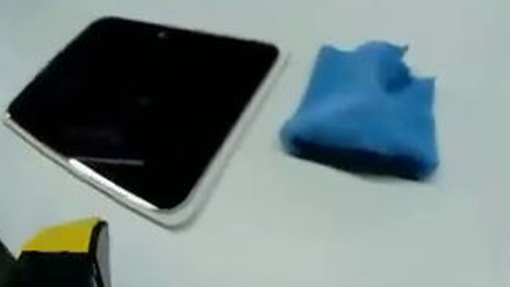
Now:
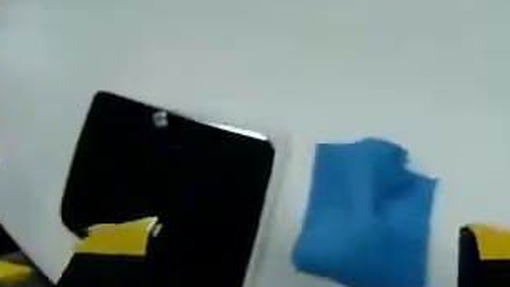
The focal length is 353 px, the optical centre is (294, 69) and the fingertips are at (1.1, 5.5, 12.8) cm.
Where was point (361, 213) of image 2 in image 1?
[364, 88]
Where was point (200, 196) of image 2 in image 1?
[187, 83]
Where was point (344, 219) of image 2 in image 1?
[347, 90]
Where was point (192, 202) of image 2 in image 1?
[175, 92]
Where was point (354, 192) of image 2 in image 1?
[358, 73]
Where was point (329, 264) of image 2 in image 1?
[325, 135]
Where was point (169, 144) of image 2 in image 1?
[164, 47]
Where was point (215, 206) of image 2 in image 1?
[202, 91]
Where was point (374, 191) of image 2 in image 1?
[378, 73]
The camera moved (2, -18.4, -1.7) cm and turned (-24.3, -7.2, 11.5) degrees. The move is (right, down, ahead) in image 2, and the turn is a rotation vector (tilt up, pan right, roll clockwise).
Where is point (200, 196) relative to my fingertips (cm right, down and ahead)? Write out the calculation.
Match in image 1: (187, 83)
Lens distortion: large, but it mostly cancels out here
Corrected for the turn = (187, 83) rotated by (24.3, 7.2, -11.5) degrees = (219, -53)
Parallax in y = -53 − 196 = -249 px
Pixels from centre = -53 − 69 = -122 px
Depth = (focal length × move down − pixels from centre × move ahead) / parallax = (353 × (-18.4) − (-122) × (-1.7)) / (-249) = (-6495.2 − 207.4) / (-249) = -6702.6 / (-249) = 26.9 cm
Right of the camera ≈ -7.7 cm
Down from the camera ≈ 10.3 cm
From the fingertips = (right, down, depth) − fingertips = (-7.7, 10.3, 26.9) − (1.1, 5.5, 12.8) = (-8.8, 4.8, 14.1) cm
Between the fingers? no
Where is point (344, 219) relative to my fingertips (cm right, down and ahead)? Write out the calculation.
Match in image 1: (347, 90)
Lens distortion: large, but it mostly cancels out here
Corrected for the turn = (347, 90) rotated by (24.3, 7.2, -11.5) degrees = (387, -84)
Parallax in y = -84 − 219 = -303 px
Pixels from centre = -84 − 69 = -153 px
Depth = (focal length × move down − pixels from centre × move ahead) / parallax = (353 × (-18.4) − (-153) × (-1.7)) / (-303) = (-6495.2 − 260.1) / (-303) = -6755.3 / (-303) = 22.3 cm
Right of the camera ≈ 3.4 cm
Down from the camera ≈ 10.2 cm
From the fingertips = (right, down, depth) − fingertips = (3.4, 10.2, 22.3) − (1.1, 5.5, 12.8) = (2.3, 4.7, 9.5) cm
Between the fingers? no
